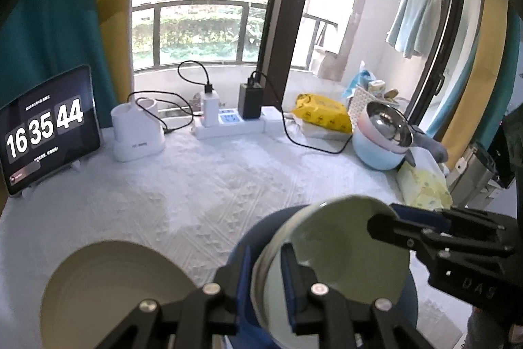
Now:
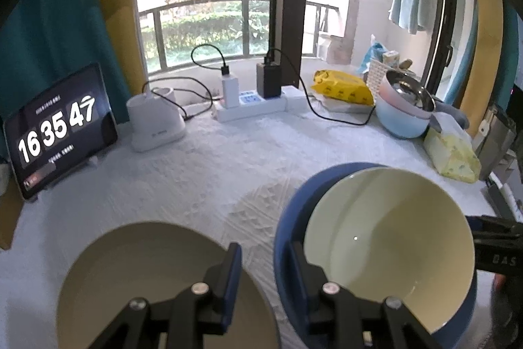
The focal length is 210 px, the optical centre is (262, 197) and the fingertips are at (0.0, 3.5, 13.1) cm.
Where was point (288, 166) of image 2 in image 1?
[256, 192]
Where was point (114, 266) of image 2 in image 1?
[92, 274]
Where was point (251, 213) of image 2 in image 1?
[215, 236]
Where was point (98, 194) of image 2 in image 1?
[79, 200]
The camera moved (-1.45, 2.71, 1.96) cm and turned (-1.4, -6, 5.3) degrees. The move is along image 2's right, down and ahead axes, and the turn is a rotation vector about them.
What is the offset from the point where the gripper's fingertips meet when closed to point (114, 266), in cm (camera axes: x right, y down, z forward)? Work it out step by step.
In image 1: (92, 274)
Lens distortion: too large to triangulate
Estimated depth: about 15.4 cm
Right of the camera: about -14.0 cm
Down from the camera: about 6.5 cm
Offset = (right, down, depth) - fingertips = (-14.0, 6.5, 15.4) - (0.0, 3.5, 13.1) = (-14.0, 3.0, 2.3) cm
Between the fingers? no
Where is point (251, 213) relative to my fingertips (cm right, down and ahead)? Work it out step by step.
In image 1: (215, 236)
Lens distortion: too large to triangulate
Estimated depth: about 22.8 cm
Right of the camera = (x - centre x) * depth / focal length = (251 - 262) * 22.8 / 210 = -1.2 cm
Down from the camera = (y - centre y) * depth / focal length = (213 - 197) * 22.8 / 210 = 1.7 cm
Offset = (right, down, depth) - fingertips = (-1.2, 1.7, 22.8) - (0.0, 3.5, 13.1) = (-1.2, -1.8, 9.7) cm
Between the fingers? no
